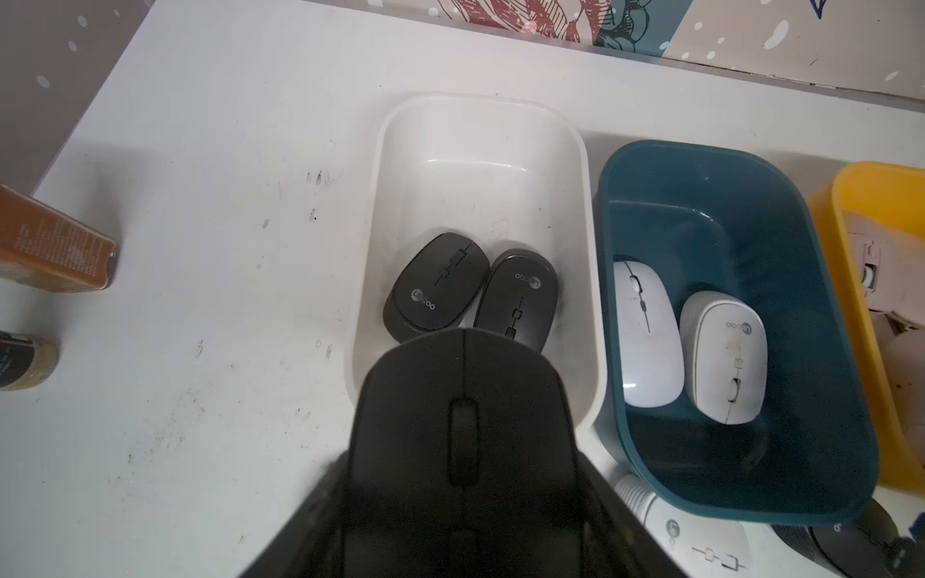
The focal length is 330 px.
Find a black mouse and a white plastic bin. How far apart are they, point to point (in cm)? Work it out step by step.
Black mouse: at (441, 280), depth ≈ 24.8 cm
White plastic bin: at (480, 169), depth ≈ 31.2 cm
Gap in the image plane ≈ 10.5 cm
Depth gap = 31.2 - 24.8 = 6.4 cm
Distance = √(gap in the image plane² + depth gap²) = √(10.5² + 6.4²) = 12.3 cm
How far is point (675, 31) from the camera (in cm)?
39.2
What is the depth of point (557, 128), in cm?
26.7
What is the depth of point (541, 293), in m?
0.249
